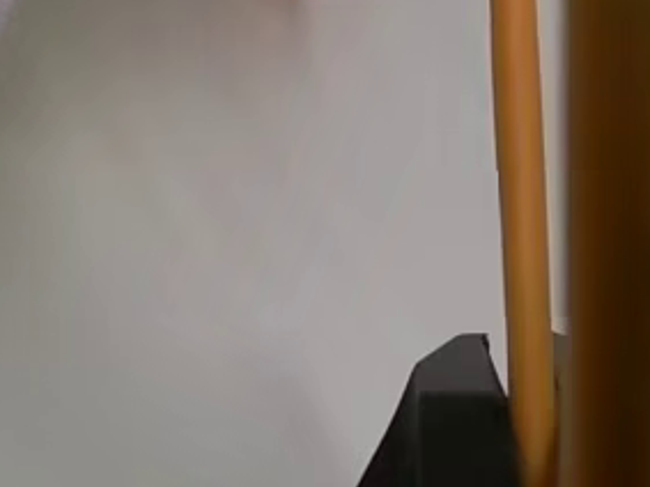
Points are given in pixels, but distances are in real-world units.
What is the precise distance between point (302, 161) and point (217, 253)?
30mm

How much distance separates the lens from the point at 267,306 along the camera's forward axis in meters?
0.196

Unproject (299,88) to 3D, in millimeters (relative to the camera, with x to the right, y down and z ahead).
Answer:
(-5, -35, 208)

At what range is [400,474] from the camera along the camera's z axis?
0.066m

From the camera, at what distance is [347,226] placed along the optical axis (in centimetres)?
21.0

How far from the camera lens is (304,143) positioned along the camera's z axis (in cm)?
20.6

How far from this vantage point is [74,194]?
0.178m

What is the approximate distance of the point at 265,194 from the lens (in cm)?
20.0

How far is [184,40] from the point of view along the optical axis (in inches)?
7.67

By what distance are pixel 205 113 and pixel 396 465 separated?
13.8 cm

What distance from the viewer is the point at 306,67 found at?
20.9 cm

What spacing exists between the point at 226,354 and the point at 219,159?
0.041 metres

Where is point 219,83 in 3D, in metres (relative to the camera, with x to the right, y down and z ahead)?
(-0.022, -0.034, 0.198)

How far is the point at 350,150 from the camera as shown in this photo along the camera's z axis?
21.2cm

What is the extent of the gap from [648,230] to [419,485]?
25mm

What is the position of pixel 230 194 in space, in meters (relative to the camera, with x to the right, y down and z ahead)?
(-0.019, -0.010, 0.195)
